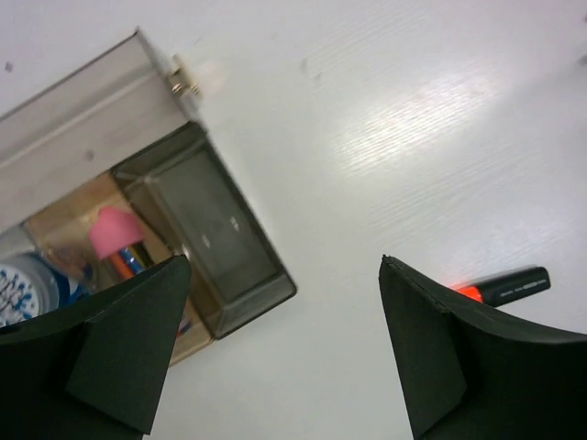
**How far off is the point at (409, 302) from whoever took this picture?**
11.1 centimetres

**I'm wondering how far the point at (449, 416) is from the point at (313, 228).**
26.9 centimetres

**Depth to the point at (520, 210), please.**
35.0 centimetres

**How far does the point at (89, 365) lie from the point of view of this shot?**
8.0 centimetres

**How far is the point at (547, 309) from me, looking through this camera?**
36.0 centimetres

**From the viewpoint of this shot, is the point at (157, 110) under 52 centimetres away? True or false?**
true

